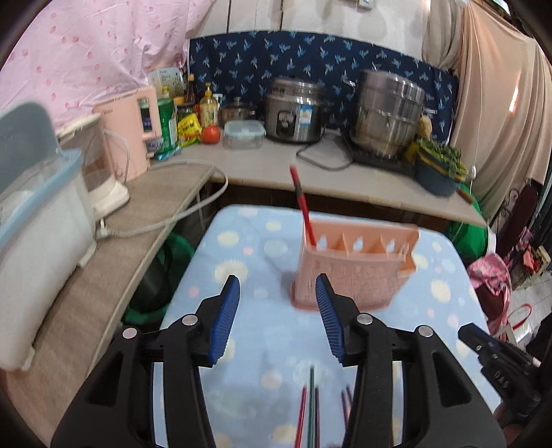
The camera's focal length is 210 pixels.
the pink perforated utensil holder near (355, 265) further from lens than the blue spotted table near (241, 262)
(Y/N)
N
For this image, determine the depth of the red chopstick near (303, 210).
27.5 cm
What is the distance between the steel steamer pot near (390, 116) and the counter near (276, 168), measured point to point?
43.6 cm
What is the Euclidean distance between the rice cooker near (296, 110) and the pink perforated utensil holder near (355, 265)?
64.8 cm
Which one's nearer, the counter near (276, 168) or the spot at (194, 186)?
the spot at (194, 186)
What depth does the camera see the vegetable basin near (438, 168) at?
56.7 cm
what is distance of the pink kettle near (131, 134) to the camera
42.9 cm
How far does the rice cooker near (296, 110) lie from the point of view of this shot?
69.6 cm
